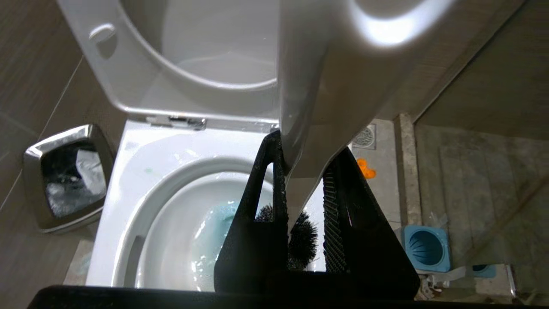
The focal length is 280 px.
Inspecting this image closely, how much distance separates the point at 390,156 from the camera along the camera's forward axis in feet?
3.075

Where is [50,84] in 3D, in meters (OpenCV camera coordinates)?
(-0.541, -0.169, 0.650)

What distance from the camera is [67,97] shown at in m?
0.706

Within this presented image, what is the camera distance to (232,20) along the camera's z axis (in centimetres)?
31.4

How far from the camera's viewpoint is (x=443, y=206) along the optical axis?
85.8 centimetres

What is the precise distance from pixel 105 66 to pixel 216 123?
174 mm

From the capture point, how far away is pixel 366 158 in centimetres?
93.4

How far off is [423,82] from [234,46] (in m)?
0.670

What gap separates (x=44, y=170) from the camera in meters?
0.603

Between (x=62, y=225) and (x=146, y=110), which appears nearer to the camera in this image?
(x=146, y=110)

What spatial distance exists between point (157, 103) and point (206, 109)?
0.252ft

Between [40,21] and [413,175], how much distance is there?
104.9cm

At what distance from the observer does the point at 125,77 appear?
0.381 metres

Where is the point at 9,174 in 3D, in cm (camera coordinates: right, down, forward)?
(-57.6, 4.2, 58.5)

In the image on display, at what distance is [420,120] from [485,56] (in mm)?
274

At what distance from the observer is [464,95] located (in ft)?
2.627

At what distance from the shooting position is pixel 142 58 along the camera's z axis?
0.348 metres

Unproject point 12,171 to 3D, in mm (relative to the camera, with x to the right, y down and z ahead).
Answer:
(-575, 35, 591)

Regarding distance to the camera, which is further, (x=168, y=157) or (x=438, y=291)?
(x=438, y=291)

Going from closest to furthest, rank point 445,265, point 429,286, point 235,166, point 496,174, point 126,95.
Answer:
point 126,95 < point 235,166 < point 445,265 < point 429,286 < point 496,174

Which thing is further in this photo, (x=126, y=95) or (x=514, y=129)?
(x=514, y=129)

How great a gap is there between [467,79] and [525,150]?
449 millimetres

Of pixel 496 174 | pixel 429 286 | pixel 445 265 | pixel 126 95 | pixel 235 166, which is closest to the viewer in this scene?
pixel 126 95
